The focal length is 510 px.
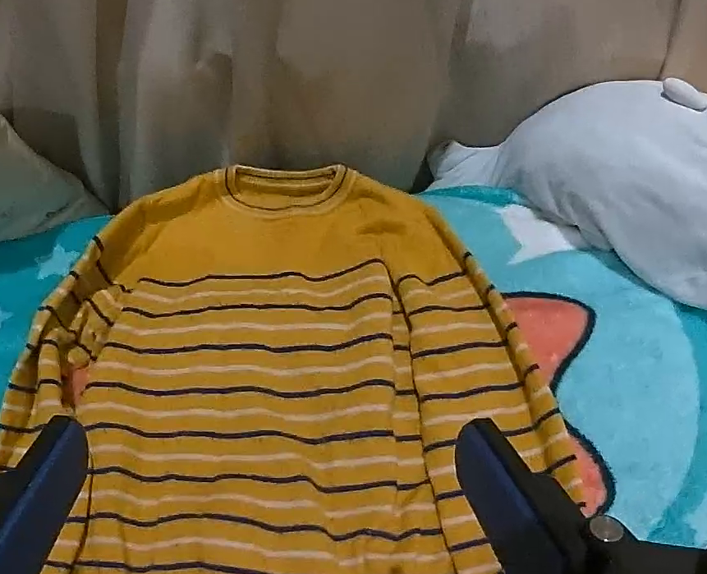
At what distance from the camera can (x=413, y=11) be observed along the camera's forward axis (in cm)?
41.1

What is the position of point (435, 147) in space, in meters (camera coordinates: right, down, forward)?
(0.103, -0.167, 0.590)

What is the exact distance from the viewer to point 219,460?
0.37 m

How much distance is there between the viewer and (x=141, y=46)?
0.42 metres

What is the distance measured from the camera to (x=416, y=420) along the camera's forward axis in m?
0.40

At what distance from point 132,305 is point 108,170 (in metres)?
0.21

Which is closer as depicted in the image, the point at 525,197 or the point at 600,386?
the point at 600,386

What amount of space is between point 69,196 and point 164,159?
13.1 centimetres

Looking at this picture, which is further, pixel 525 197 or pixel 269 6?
pixel 525 197

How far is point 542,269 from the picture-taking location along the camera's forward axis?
489 mm

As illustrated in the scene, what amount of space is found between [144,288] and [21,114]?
25.9cm

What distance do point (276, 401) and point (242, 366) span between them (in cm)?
4.5

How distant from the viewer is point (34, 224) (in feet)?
1.69

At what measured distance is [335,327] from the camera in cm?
43.8

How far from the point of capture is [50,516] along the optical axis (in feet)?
0.28

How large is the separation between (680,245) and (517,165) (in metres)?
0.20

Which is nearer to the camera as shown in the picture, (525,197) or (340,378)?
(340,378)

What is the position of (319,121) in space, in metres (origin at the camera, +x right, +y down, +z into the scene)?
(-0.033, -0.178, 0.523)

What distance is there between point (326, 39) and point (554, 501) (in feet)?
1.47

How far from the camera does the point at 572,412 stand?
0.40m

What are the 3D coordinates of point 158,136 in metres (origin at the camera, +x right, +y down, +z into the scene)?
(-0.214, -0.169, 0.513)
